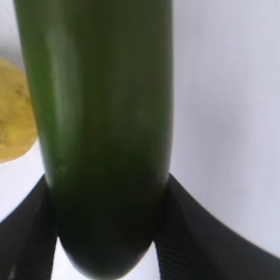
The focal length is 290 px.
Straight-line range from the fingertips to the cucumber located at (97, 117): 0.052 metres.
